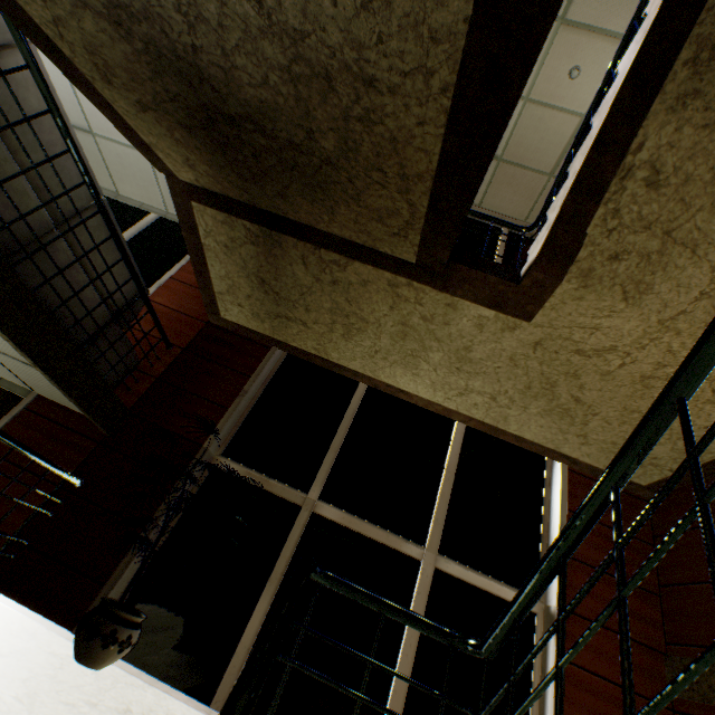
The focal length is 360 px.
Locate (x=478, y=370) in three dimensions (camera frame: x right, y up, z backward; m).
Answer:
(1.26, -0.13, -3.72)

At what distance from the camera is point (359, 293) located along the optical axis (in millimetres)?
3529

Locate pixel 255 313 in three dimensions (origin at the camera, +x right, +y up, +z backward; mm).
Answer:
(-1267, 547, -4430)

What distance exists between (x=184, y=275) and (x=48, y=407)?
2.44 metres

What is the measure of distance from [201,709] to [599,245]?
4.49 m

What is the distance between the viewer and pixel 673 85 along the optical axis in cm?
221

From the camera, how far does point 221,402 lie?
4.29m

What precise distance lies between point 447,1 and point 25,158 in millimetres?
2963

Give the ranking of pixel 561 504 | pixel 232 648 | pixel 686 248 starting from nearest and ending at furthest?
pixel 686 248
pixel 232 648
pixel 561 504

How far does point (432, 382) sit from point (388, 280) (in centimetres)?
145

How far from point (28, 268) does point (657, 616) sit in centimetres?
648

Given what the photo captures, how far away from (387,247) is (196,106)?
1.53m

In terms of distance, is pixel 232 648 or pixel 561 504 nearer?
pixel 232 648

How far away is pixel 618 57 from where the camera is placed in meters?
2.99

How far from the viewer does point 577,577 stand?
369 cm

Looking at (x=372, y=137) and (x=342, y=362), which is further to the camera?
(x=342, y=362)

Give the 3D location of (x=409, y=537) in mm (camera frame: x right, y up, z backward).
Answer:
(561, -1948, -3859)

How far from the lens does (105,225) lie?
3242mm

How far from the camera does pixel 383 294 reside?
3422 millimetres

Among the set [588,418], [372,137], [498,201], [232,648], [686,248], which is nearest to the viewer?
[372,137]

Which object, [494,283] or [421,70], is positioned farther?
[494,283]

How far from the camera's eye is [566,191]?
253cm

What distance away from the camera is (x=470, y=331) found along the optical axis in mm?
3365
